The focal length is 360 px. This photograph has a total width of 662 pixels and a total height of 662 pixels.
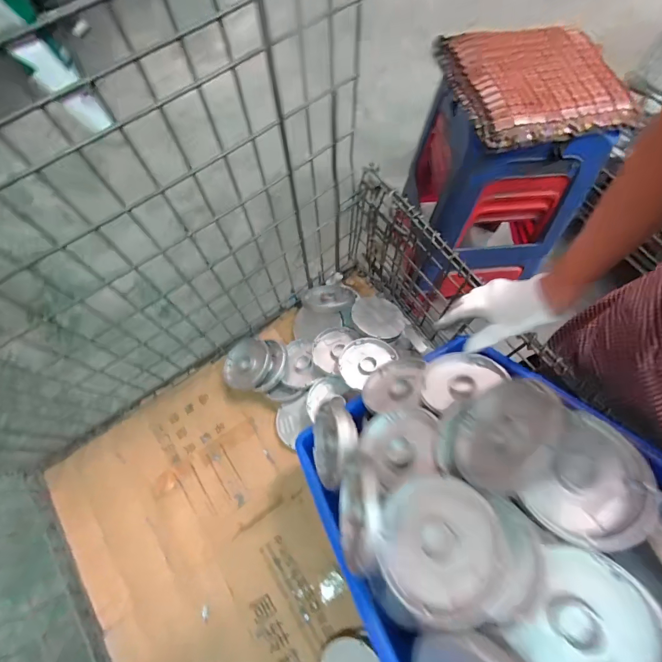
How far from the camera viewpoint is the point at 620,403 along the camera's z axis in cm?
65.1

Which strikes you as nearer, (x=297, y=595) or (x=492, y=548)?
(x=492, y=548)

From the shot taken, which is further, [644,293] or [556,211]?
[556,211]

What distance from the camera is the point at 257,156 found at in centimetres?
54.9

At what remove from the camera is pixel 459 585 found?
38.0 centimetres

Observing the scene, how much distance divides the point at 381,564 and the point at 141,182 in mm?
548

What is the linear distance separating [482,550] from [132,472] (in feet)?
2.635

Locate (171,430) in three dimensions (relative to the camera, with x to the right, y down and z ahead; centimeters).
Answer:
(-40.1, 25.1, 91.8)

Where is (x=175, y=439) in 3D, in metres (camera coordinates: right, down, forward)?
(-0.390, 0.274, 0.913)

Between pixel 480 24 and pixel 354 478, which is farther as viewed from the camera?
pixel 480 24

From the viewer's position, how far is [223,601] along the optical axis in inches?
31.37

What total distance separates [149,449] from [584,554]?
2.866ft

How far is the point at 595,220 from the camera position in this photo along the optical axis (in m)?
0.381

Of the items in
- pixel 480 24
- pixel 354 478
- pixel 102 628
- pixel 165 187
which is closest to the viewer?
pixel 165 187

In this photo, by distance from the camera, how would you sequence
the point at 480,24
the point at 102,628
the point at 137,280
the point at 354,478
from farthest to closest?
the point at 480,24 > the point at 102,628 > the point at 137,280 > the point at 354,478

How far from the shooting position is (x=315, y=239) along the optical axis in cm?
91.5

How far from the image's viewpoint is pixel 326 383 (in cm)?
86.5

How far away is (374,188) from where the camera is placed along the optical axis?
74.6 centimetres

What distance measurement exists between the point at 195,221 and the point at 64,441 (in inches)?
25.73

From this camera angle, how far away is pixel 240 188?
57.5 centimetres

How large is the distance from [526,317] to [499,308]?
0.114ft

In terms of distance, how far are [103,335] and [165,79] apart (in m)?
0.436

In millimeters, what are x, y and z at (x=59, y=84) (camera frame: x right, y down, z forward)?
(-252, -228, 337)
